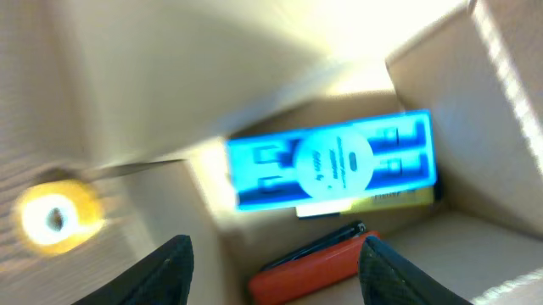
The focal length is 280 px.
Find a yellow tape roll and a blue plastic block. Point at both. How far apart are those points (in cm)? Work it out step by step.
Yellow tape roll: pixel (59, 212), depth ≈ 21.1 cm
Blue plastic block: pixel (361, 158), depth ≈ 18.6 cm
Difference across the image ≈ 22.9 cm
Depth difference = 21.1 - 18.6 = 2.5 cm
Distance = sqrt(difference across the image^2 + depth difference^2) = sqrt(22.9^2 + 2.5^2) = 23.0 cm
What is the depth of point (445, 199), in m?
0.222
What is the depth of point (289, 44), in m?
0.223
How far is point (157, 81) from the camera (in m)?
0.224
